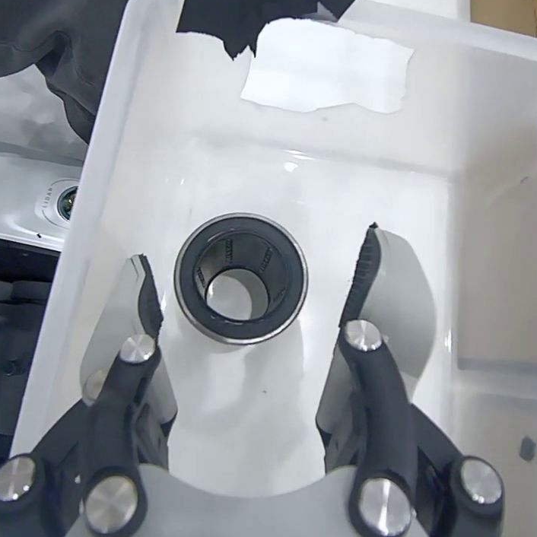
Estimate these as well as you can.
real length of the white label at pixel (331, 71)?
around 7.0 centimetres
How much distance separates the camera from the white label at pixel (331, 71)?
around 16.5 centimetres
